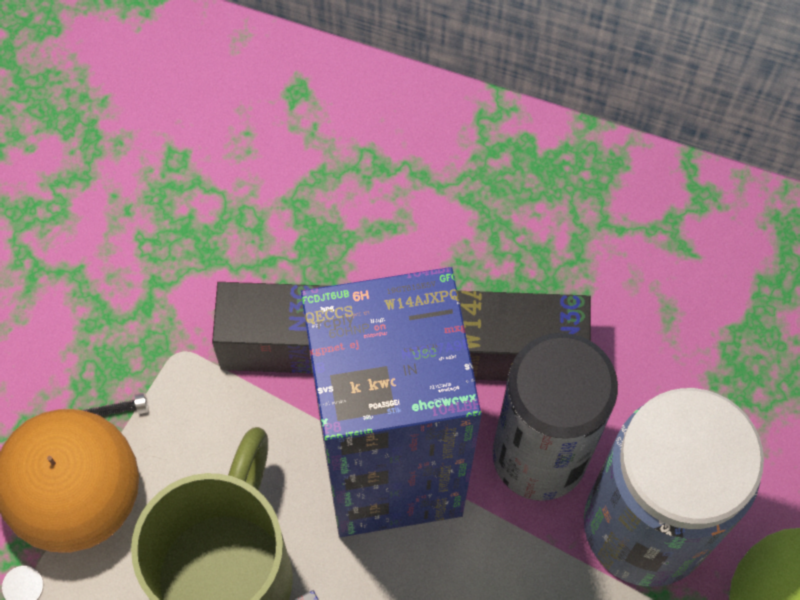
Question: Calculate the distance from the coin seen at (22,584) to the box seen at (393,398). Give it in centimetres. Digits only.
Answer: 28.3

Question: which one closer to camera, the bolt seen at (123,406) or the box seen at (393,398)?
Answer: box

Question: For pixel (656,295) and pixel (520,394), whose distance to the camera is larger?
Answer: pixel (656,295)

